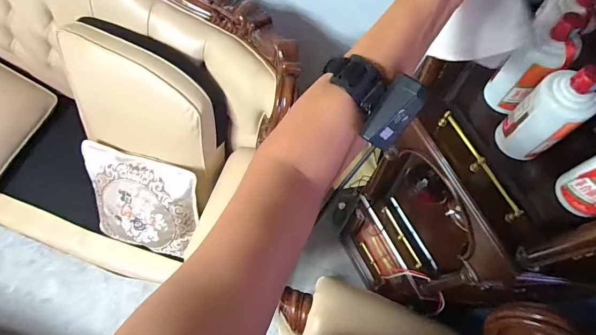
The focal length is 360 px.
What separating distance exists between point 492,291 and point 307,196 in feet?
2.822

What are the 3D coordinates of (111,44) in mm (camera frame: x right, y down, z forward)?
(-615, -407, 1182)

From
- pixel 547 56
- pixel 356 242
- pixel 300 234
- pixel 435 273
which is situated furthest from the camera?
pixel 356 242

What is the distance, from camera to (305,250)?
5.491 ft

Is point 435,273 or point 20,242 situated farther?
point 20,242

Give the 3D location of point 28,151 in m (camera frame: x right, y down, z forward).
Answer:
(-1.206, -0.073, 1.604)

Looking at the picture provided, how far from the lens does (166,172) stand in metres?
1.231

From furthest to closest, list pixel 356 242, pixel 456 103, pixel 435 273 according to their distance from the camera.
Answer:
pixel 356 242 → pixel 435 273 → pixel 456 103

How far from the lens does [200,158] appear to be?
1.209 meters

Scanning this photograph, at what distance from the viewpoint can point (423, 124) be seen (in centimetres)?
64.2

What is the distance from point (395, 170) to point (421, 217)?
168 mm

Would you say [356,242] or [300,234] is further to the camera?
[356,242]

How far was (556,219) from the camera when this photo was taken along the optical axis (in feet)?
1.903

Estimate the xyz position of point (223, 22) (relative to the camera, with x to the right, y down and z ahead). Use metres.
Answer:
(-0.232, -0.450, 1.113)

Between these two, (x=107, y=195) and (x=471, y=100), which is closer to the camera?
(x=471, y=100)

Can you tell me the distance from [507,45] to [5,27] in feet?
5.460

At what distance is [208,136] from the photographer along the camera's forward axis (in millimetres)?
1182

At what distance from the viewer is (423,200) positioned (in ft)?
3.711

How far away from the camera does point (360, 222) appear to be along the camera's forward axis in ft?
5.096

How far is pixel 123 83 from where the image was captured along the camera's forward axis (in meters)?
1.444

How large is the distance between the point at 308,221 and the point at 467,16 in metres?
0.311

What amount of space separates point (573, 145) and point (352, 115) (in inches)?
20.83

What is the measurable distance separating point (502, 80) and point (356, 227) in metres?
1.071
